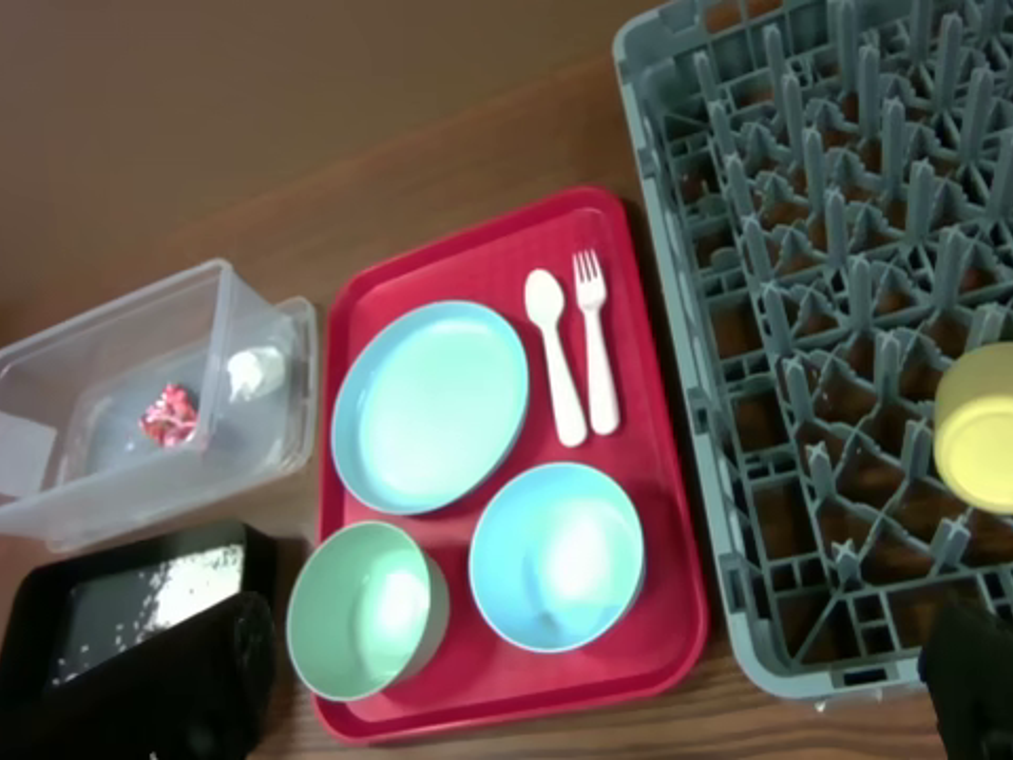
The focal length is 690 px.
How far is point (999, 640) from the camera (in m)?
0.079
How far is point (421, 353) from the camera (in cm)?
59.9
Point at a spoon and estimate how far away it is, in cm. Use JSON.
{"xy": [543, 286], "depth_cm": 57.0}
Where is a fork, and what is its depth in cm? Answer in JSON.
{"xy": [589, 283], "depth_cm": 55.8}
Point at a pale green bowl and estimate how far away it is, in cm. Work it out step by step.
Position in the image: (368, 613)
Edge pixels: (289, 648), (438, 569)
Span in pixels = sqrt((438 - 289)**2 + (648 - 569)**2) = 169 px
True span ~ 12.2 cm
Depth = focal length * true span / span in pixels = 690 * 12.2 / 169 = 49.8 cm
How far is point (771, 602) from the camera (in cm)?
40.9
